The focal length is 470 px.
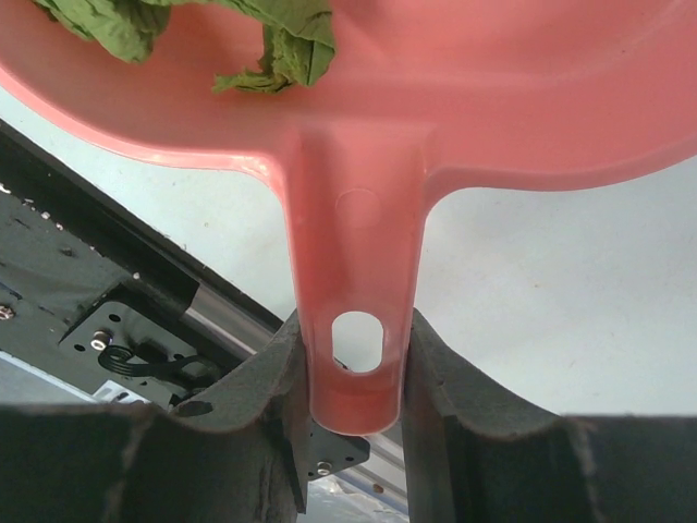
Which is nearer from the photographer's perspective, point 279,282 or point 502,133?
point 502,133

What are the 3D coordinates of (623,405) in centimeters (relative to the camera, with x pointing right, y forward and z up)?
(16.8, 27.9, -8.8)

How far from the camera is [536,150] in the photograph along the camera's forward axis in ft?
0.29

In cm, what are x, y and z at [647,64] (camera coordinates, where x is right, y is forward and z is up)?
(6.1, 9.3, 4.0)

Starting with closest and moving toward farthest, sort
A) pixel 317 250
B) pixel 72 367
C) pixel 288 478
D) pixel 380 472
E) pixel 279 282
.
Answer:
pixel 288 478
pixel 317 250
pixel 279 282
pixel 72 367
pixel 380 472

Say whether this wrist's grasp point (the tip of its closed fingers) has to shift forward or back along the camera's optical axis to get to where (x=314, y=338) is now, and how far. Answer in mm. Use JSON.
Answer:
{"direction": "back", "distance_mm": 37}

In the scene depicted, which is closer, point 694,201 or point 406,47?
point 406,47

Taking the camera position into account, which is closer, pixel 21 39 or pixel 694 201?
pixel 21 39

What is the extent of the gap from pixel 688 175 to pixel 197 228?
0.21 metres

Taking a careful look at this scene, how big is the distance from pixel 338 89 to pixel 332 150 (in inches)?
0.68

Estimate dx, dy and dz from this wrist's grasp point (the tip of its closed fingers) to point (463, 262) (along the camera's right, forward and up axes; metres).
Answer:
(0.050, 0.068, 0.017)

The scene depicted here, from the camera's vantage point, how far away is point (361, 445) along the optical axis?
323 mm

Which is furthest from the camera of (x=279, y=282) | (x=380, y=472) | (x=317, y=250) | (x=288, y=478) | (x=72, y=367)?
(x=380, y=472)

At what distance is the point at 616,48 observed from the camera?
0.328 feet

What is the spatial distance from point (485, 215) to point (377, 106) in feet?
0.38

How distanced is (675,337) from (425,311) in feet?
0.43

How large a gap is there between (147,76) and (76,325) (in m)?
0.21

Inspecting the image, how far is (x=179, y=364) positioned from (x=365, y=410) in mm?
186

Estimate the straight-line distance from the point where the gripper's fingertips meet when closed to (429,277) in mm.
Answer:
85

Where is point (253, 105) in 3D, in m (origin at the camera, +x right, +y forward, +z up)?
(-0.019, 0.096, 0.032)

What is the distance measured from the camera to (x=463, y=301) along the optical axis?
23.4 centimetres

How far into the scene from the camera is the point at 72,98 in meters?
0.08

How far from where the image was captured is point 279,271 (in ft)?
0.76

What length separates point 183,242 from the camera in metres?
0.22

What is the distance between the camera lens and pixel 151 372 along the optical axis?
0.28 meters

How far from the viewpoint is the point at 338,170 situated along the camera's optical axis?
0.09m

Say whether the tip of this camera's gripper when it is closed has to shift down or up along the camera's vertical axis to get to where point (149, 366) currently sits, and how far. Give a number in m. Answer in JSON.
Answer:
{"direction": "down", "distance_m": 0.045}
